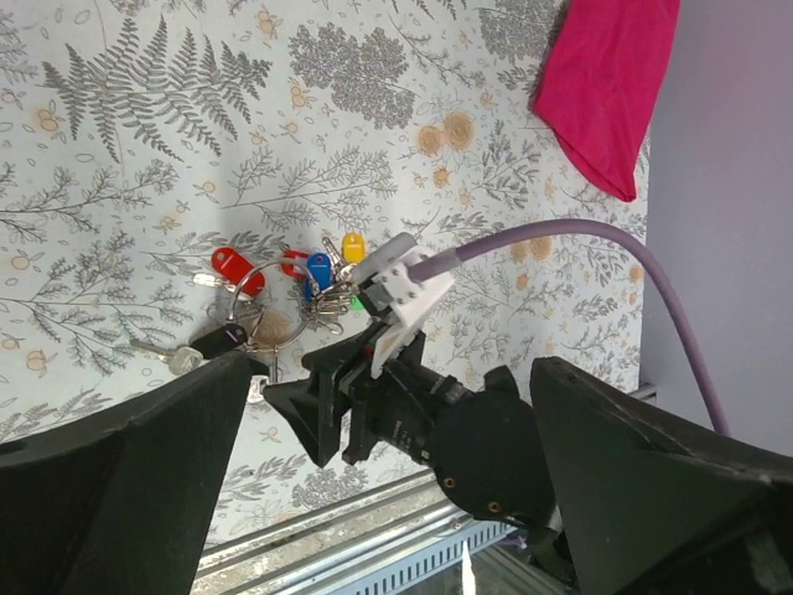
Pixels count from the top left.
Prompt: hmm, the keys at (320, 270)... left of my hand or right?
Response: left

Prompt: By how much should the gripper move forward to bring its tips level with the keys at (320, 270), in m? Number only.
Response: 0.215

